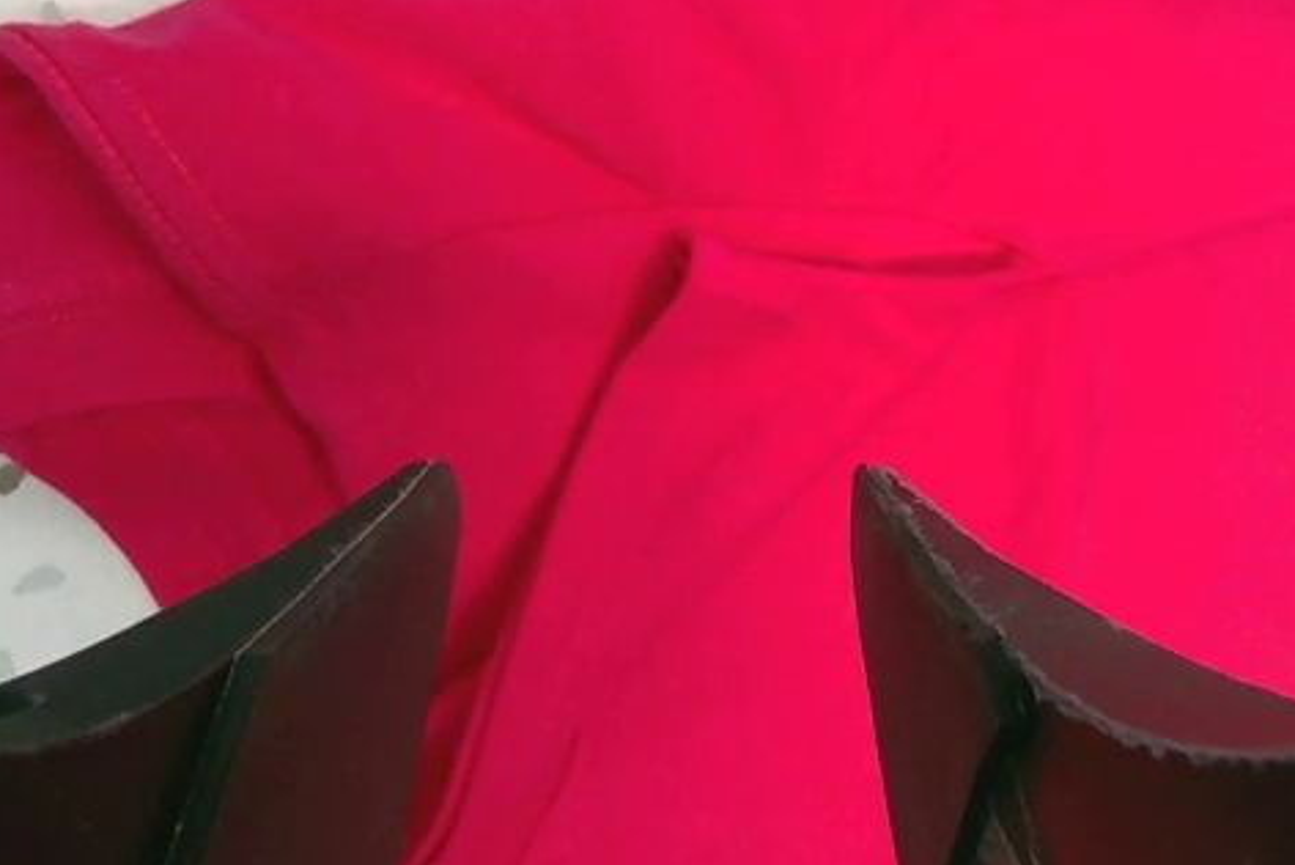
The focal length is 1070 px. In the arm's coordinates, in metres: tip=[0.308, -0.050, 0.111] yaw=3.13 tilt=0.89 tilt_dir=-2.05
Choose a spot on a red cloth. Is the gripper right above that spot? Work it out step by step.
Red cloth: at (1159, 243)
Going straight down, the gripper lands at: (452, 393)
Gap right in the picture ~ 0.239 m
Gap up in the picture ~ 0.032 m
Picture right, in the arm's axes = (cos(yaw), sin(yaw)) = (cos(3.13), sin(3.13)) = (-1.000, 0.012)
Picture up, in the arm's axes = (-sin(yaw), cos(yaw)) = (-0.012, -1.000)
Move = gap right * picture right + gap up * picture up = 0.239 * (-1.000, 0.012) + 0.032 * (-0.012, -1.000) = (-0.239, -0.029) m
Target = tip + move = (0.308, -0.050) + (-0.239, -0.029) = (0.069, -0.079) m
Length of the move = sqrt((-0.239)**2 + (-0.029)**2) = 0.241 m
Lined up (within 0.02 m)? 0.241 >= 0.02, so no
